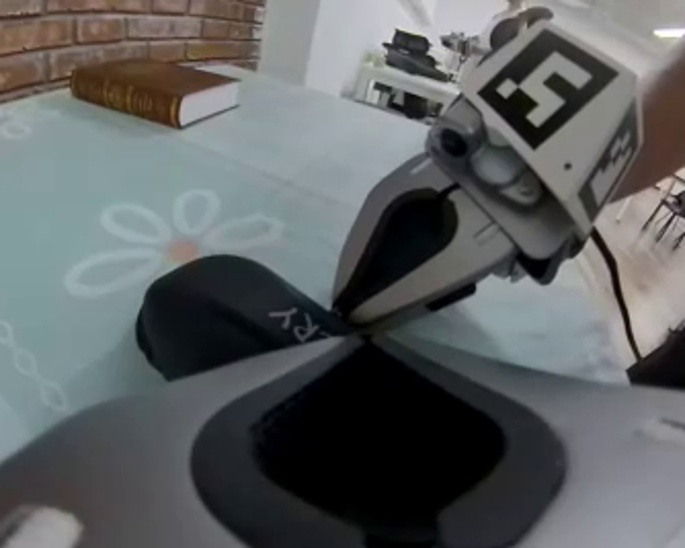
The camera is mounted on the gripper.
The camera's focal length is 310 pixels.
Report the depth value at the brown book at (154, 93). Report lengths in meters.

0.309 meters

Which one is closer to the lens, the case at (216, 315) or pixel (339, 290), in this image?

the case at (216, 315)

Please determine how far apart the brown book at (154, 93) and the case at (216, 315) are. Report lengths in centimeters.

35.7 centimeters

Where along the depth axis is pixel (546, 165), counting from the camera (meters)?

0.111 meters

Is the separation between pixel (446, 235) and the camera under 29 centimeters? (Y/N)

Y

